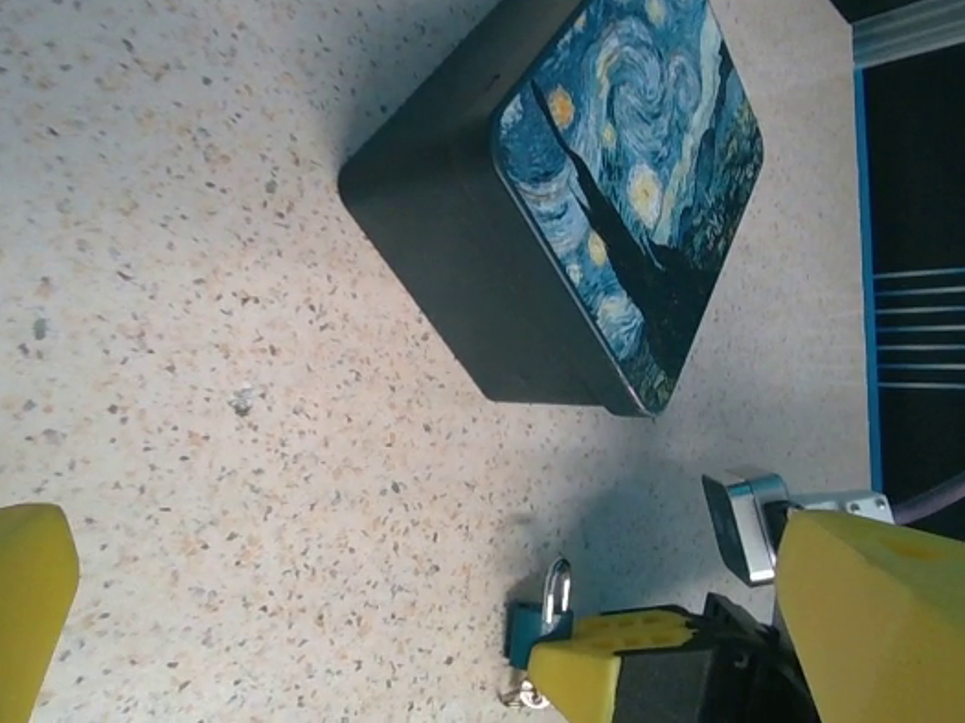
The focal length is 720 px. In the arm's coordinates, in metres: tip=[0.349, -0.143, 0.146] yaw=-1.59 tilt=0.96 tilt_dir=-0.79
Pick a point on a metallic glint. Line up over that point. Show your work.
Metallic glint: pixel (521, 694)
Going straight down, the gripper lands at: (68, 464)
Error right in the image ≈ 0.189 m
Error up in the image ≈ -0.107 m
Image right, in the arm's axes = (cos(yaw), sin(yaw)) = (cos(-1.59), sin(-1.59)) = (-0.019, -1.000)
Image up, in the arm's axes = (-sin(yaw), cos(yaw)) = (1.000, -0.019)
Move = error right · image right + error up · image up = 0.189 · (-0.019, -1.000) + (-0.107) · (1.000, -0.019) = (-0.111, -0.187) m
New position = tip + move = (0.349, -0.143) + (-0.111, -0.187) = (0.238, -0.330) m
Length of the move = √((-0.111)² + (-0.187)²) = 0.217 m
Lined up already (within 0.02 m)? 0.217 ≥ 0.02, so no
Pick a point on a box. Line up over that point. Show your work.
Box: pixel (561, 208)
Going straight down, the gripper lands at: (68, 464)
Error right in the image ≈ 0.116 m
Error up in the image ≈ 0.076 m
Image right, in the arm's axes = (cos(yaw), sin(yaw)) = (cos(-1.59), sin(-1.59)) = (-0.019, -1.000)
Image up, in the arm's axes = (-sin(yaw), cos(yaw)) = (1.000, -0.019)
Move = error right · image right + error up · image up = 0.116 · (-0.019, -1.000) + 0.076 · (1.000, -0.019) = (0.074, -0.117) m
New position = tip + move = (0.349, -0.143) + (0.074, -0.117) = (0.423, -0.260) m
Length of the move = √(0.074² + (-0.117)²) = 0.138 m
Lined up already (within 0.02 m)? 0.138 ≥ 0.02, so no
